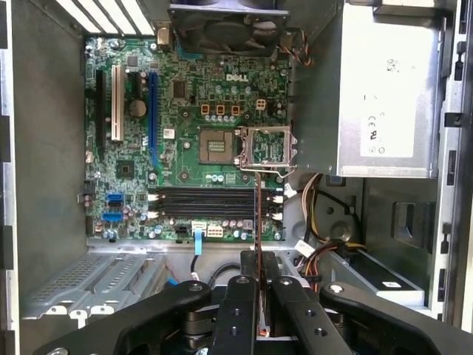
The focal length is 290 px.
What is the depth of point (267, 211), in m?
0.362
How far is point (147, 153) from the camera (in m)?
0.355
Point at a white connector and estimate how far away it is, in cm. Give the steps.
Position in the image: (117, 69)
Opposite edges: (118, 65), (118, 140)
Size in the image = 140 - 65 = 75 px
True size ≈ 8.6 cm
Depth = focal length * true size / size in the image = 290 * 8.6 / 75 = 33.3 cm
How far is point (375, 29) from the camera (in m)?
0.218
